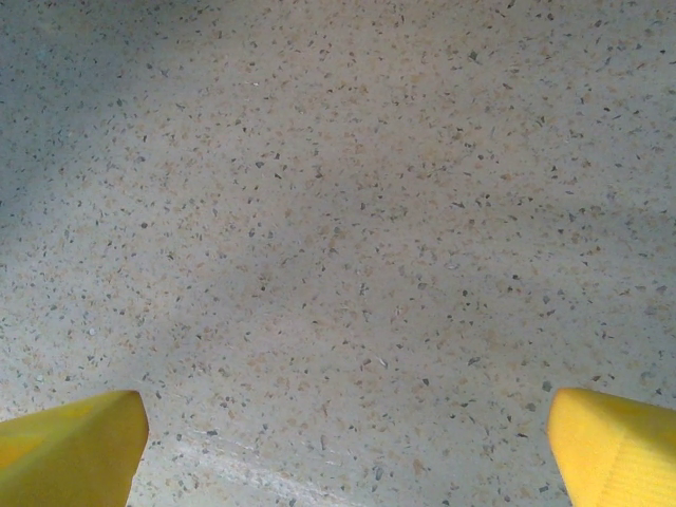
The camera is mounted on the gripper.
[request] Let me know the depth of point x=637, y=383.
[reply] The depth is 0.153 m.
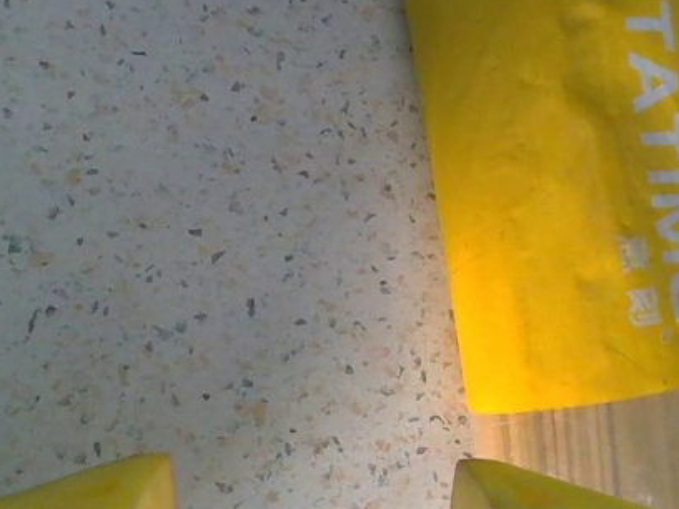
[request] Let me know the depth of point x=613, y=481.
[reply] The depth is 0.157 m.
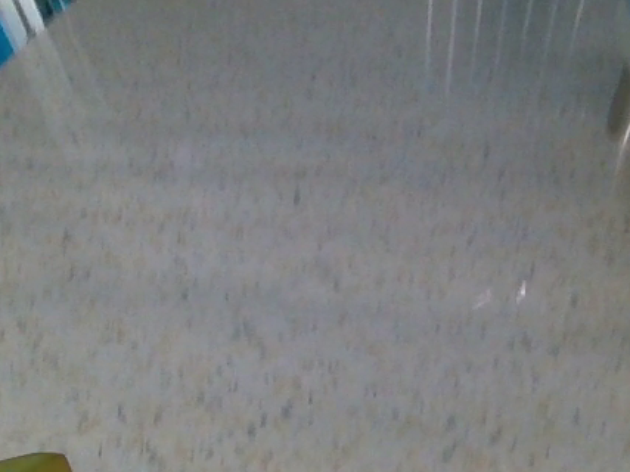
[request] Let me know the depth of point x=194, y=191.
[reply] The depth is 0.277 m.
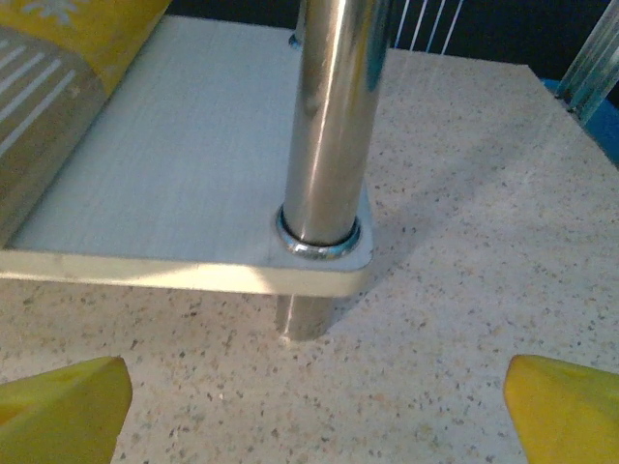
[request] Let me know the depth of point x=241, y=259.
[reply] The depth is 0.123 m.
